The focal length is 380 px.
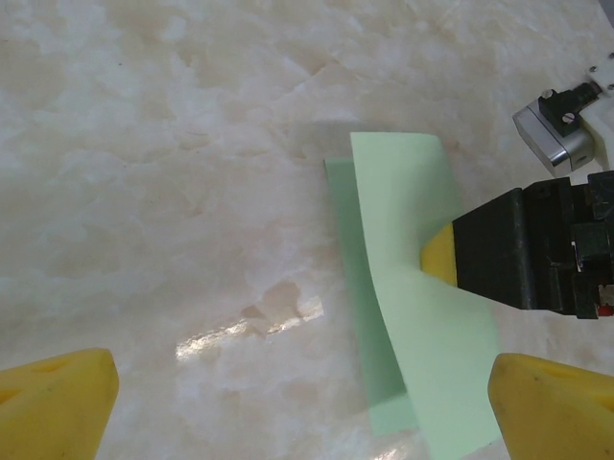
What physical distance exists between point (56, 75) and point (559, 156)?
0.291 metres

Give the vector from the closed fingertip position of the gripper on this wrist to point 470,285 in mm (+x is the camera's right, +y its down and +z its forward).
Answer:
(86, -8, 99)

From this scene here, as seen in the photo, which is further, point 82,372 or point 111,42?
point 111,42

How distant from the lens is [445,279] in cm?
21.0

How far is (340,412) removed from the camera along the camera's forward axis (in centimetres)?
23.0

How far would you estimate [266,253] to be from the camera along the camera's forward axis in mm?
241

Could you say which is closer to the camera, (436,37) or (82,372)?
(82,372)

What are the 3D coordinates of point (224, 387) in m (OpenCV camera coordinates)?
(-0.043, 0.087, 0.211)

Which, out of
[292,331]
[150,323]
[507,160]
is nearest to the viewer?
[150,323]

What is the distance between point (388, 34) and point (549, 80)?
216 millimetres

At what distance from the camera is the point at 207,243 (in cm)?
22.9

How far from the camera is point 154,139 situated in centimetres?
23.5

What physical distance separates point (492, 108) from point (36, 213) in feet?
1.273

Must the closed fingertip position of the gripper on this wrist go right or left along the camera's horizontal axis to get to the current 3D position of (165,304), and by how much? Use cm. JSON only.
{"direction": "left", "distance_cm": 7.7}

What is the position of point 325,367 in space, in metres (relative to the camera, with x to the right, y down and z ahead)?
(0.016, 0.084, 0.235)

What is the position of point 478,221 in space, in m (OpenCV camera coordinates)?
(0.090, -0.006, 0.192)

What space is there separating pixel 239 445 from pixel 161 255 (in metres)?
0.114

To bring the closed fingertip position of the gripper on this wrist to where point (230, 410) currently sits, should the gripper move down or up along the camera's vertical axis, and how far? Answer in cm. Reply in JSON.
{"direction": "down", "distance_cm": 6.5}

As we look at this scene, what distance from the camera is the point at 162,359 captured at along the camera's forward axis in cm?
20.4

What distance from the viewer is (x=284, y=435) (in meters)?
0.215

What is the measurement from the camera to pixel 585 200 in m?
0.165

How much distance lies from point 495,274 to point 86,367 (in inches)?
6.77

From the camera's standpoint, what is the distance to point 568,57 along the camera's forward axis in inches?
17.78

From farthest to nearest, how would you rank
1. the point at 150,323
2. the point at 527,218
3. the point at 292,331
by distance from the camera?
1. the point at 292,331
2. the point at 150,323
3. the point at 527,218

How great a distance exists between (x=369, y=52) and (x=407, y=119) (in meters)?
0.068

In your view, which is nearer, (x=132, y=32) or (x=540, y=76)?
(x=132, y=32)

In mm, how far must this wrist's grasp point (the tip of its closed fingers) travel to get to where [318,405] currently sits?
151
